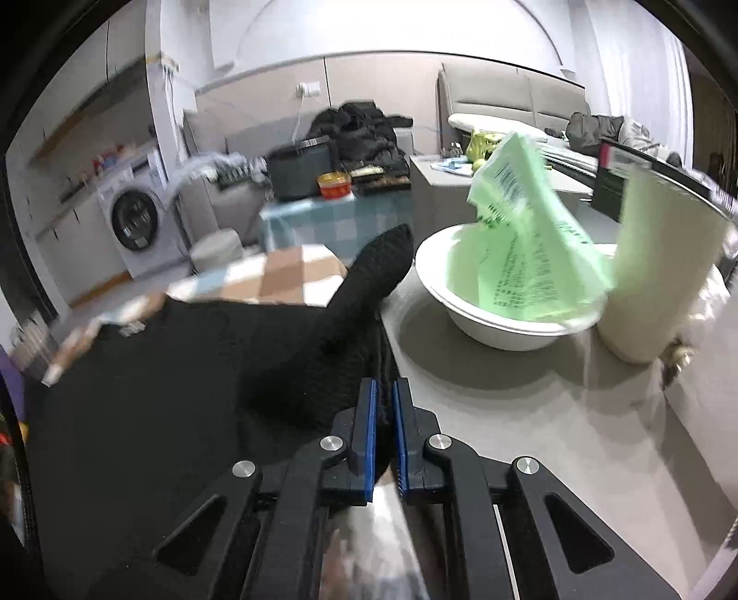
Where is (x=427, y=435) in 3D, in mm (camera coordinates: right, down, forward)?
(17, 41, 91)

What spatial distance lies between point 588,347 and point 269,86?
9.202 ft

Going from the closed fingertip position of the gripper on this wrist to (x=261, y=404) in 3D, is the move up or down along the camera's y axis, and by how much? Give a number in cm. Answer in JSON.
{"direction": "down", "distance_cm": 3.2}

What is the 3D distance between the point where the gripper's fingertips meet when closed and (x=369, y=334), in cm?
7.7

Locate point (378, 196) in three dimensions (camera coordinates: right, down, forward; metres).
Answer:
(-0.002, -0.441, 0.966)

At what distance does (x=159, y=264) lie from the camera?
176.6 centimetres

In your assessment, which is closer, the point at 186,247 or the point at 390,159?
the point at 390,159

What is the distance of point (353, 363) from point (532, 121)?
3629mm

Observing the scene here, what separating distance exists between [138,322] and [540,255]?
57.4 centimetres

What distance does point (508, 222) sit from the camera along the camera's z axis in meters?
0.173

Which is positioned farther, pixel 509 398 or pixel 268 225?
pixel 268 225

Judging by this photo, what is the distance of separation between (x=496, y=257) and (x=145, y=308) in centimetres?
58.0

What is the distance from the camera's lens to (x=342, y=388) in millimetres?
190

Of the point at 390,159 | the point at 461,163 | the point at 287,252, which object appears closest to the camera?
the point at 287,252

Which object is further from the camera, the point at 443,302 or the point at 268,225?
the point at 268,225

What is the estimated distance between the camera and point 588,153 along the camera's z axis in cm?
151.9

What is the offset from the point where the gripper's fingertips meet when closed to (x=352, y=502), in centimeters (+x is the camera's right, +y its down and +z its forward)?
(-0.9, 1.9, -5.8)

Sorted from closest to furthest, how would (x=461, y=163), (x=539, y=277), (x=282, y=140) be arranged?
(x=539, y=277), (x=461, y=163), (x=282, y=140)

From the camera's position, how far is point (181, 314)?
33.9 centimetres

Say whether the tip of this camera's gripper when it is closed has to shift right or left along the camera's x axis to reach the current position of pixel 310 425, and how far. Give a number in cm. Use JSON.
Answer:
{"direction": "left", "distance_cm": 5.0}

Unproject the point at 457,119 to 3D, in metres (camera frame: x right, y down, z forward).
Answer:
(0.701, -1.776, 2.007)

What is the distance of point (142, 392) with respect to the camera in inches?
9.46

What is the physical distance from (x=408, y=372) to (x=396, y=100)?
9.496ft

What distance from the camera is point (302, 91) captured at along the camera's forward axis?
1844mm

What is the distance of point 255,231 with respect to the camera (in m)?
1.634

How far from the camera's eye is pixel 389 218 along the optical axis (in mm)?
1005

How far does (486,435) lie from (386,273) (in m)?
0.131
